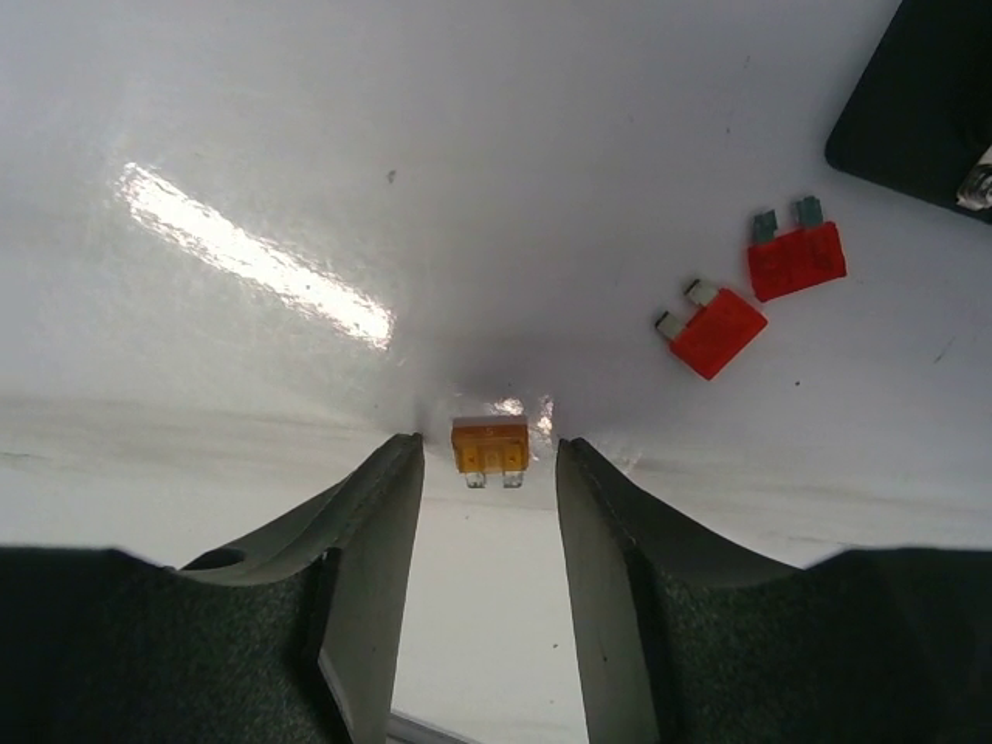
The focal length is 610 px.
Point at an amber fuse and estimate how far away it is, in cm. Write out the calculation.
Location: (492, 444)
Edges: (453, 451), (529, 451)
Span in pixels = 529 - 453 = 76 px
Actual span: about 1.9 cm
Depth = focal length * actual span / span in pixels = 610 * 1.9 / 76 = 15.2 cm
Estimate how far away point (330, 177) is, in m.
0.126
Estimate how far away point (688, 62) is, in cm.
11.4
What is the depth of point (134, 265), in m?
0.136
